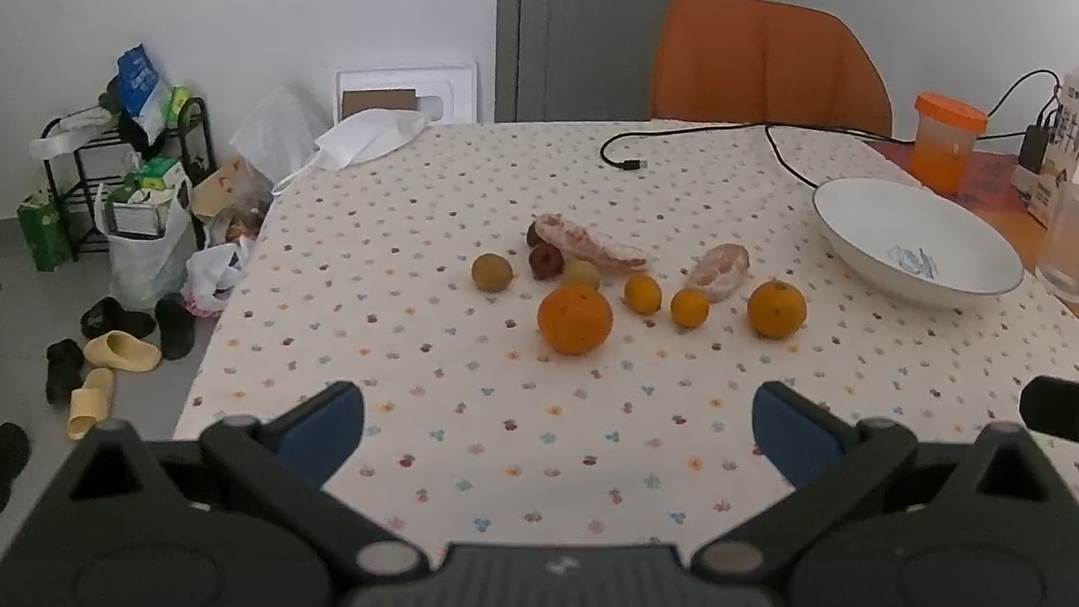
true width of the large orange at (574, 316): 0.040 m.
the large orange at (574, 316) z distance from camera: 0.327 m.
the dark brown fruit at (543, 259) distance from lens: 0.404 m.
the white plate at (904, 237) camera distance: 0.482 m.
